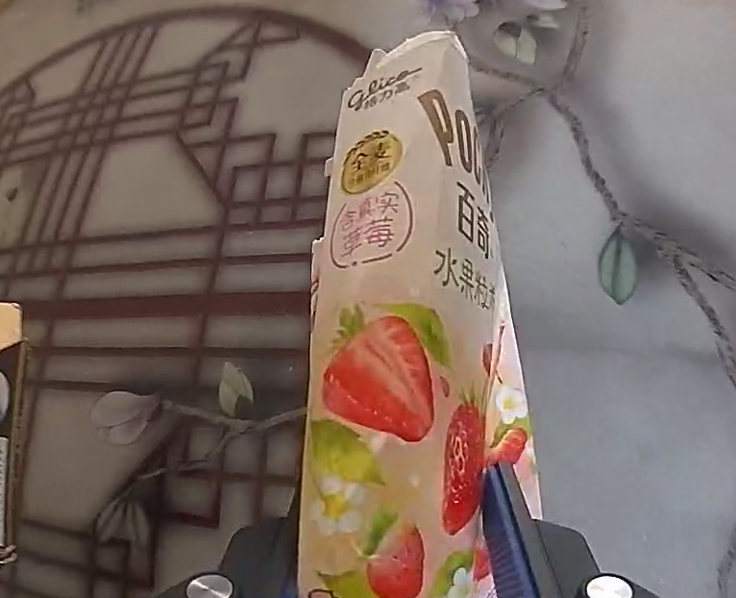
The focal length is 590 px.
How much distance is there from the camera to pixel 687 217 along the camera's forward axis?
21.8 centimetres

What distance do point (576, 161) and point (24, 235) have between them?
28.7cm

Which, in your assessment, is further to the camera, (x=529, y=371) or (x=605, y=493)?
(x=529, y=371)

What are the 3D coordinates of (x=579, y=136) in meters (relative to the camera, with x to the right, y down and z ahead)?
(0.093, -0.073, 0.244)

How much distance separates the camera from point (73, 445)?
0.756 feet

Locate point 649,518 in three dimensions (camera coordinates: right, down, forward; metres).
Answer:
(0.095, 0.074, 0.175)

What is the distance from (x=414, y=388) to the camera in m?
0.091

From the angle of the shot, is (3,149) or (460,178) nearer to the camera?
(460,178)

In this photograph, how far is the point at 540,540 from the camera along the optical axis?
0.085 m

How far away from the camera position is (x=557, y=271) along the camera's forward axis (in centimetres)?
21.9

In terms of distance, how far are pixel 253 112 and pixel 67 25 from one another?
0.233m

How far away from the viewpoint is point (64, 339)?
0.254 metres

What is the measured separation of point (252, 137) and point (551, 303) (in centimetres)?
16.3

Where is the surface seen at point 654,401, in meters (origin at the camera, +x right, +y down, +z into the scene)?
(0.102, 0.036, 0.191)

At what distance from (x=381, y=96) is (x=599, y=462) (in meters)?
0.143

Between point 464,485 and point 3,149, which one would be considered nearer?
point 464,485

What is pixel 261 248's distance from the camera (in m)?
0.250

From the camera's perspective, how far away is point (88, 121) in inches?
12.53

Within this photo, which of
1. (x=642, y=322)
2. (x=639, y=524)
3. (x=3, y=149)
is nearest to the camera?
(x=639, y=524)

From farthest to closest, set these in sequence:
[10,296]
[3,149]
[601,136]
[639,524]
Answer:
[3,149]
[10,296]
[601,136]
[639,524]

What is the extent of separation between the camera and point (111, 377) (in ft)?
0.788

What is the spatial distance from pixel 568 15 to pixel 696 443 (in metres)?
0.226
